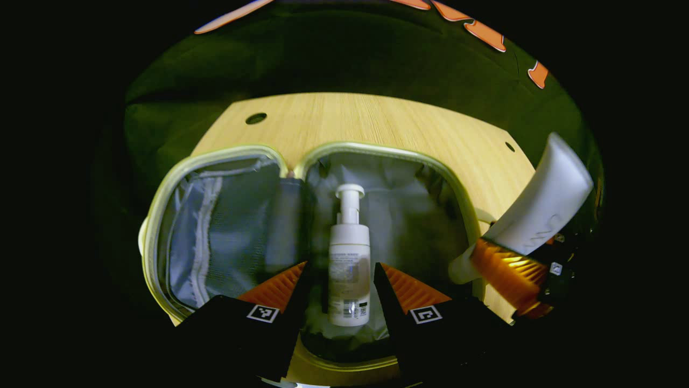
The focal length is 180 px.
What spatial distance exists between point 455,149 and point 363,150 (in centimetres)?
31.7

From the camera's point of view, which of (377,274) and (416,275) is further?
(416,275)

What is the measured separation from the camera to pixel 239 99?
0.379 m

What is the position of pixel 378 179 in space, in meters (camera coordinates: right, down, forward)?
(0.048, -0.030, 0.237)

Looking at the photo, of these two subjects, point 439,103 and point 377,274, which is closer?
point 377,274

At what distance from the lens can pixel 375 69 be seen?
31.6 cm

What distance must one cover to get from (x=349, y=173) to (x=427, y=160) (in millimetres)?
109

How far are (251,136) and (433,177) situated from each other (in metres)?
0.361

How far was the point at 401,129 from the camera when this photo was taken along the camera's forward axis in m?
0.363

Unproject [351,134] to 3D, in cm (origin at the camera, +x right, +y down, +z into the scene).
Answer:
(1.6, -14.9, 33.3)

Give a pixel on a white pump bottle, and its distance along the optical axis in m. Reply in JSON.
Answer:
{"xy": [349, 258], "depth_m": 0.142}

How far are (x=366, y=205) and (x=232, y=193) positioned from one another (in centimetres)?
19.0

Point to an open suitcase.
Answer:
[161,215]

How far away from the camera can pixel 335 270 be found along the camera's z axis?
0.141 metres

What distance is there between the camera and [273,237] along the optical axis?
140 mm

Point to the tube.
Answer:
[543, 205]

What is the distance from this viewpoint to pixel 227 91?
12.72 inches

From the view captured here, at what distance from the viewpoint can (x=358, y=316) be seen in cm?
12.1

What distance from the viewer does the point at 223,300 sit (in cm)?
5.9

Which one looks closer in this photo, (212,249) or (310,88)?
(212,249)
